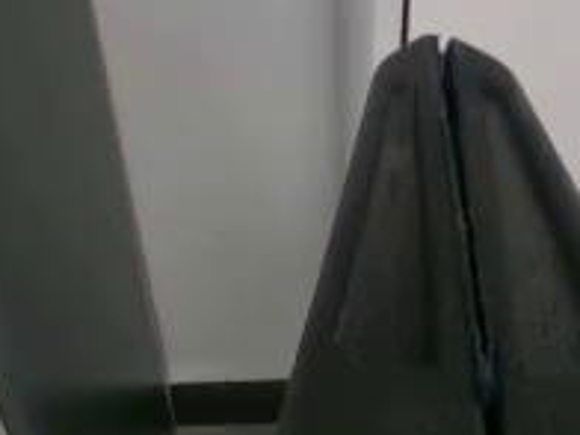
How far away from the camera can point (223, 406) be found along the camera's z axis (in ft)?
3.037

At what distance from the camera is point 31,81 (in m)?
0.509

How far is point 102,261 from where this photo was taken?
65.6 centimetres

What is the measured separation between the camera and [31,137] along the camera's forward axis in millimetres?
512

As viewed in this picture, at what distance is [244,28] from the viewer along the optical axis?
647mm

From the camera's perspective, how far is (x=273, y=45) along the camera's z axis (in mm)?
657

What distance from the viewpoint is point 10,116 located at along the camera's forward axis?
0.475m

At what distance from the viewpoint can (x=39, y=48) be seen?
0.519 meters

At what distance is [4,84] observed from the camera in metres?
0.469

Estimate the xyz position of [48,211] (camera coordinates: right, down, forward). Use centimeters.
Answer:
(-13.1, -0.5, 54.4)
